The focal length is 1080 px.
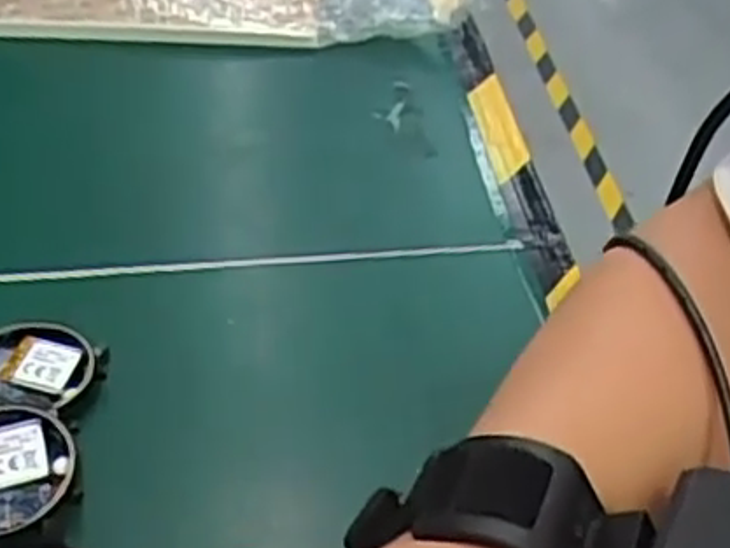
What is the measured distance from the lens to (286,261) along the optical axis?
1.409 feet

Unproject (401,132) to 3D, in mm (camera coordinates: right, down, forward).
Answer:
(17, -66, 508)

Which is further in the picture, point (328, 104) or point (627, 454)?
point (328, 104)

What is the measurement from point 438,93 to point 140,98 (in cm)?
15.4

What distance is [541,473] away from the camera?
0.251 m

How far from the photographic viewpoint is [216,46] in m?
0.563

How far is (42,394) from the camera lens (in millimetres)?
366

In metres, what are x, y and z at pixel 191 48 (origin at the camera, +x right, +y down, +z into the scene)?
(-0.088, -0.115, 0.564)

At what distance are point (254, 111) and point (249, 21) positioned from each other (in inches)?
2.89

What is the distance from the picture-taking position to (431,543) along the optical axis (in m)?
0.238

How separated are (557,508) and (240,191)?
26.0 centimetres

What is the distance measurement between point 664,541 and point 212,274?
0.762 ft

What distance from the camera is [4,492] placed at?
1.079 ft

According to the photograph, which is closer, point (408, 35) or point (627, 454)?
point (627, 454)

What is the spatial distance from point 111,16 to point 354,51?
4.94 inches

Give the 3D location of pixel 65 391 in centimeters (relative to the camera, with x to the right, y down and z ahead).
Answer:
(-10.0, 3.9, 36.6)

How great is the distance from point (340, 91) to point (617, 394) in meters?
0.268

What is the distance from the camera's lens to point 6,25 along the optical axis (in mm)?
559

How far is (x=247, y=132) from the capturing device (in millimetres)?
497

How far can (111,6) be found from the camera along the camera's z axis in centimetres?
56.9
